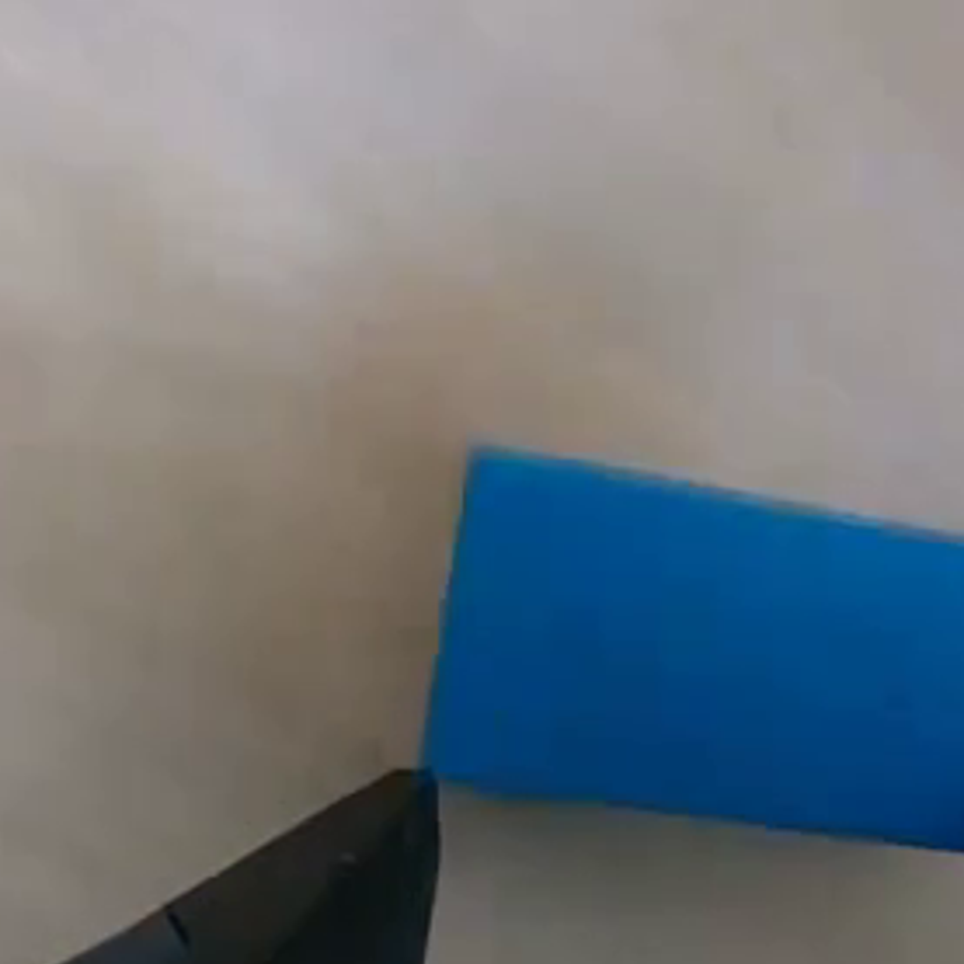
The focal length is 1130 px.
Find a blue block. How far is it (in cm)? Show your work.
Location: (739, 659)
Edge pixels: (737, 819), (789, 506)
Span in pixels = √((789 - 737)² + (819 - 506)²) = 317 px
Actual span ≈ 2.7 cm
Depth = focal length · actual span / span in pixels = 1130 · 2.7 / 317 = 9.6 cm
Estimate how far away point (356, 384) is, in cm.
10.3
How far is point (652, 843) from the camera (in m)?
0.116
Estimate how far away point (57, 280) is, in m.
0.098
